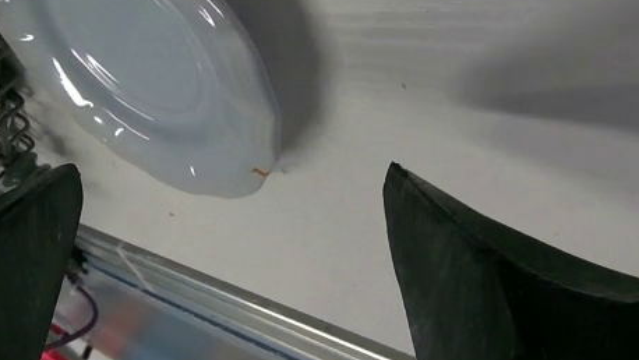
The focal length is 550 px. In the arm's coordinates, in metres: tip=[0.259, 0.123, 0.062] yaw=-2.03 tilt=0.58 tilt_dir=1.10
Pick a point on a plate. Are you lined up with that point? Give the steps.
Plate: pixel (113, 23)
Where the gripper would land: (322, 64)
Error right in the picture ≈ -0.092 m
Error up in the picture ≈ -0.022 m (measured parallel to the ground, though from here the point appears above the landing spot)
Picture right, in the arm's axes = (cos(yaw), sin(yaw)) = (cos(-2.03), sin(-2.03)) = (-0.443, -0.896)
Picture up, in the arm's axes = (-sin(yaw), cos(yaw)) = (0.896, -0.443)
Move = error right · picture right + error up · picture up = -0.092 · (-0.443, -0.896) + (-0.022) · (0.896, -0.443) = (0.021, 0.092) m
Target = tip + move = (0.259, 0.123) + (0.021, 0.092) = (0.280, 0.215) m
Distance to move = √(0.021² + 0.092²) = 0.094 m
Lined up (within 0.02 m)? 0.094 ≥ 0.02, so no
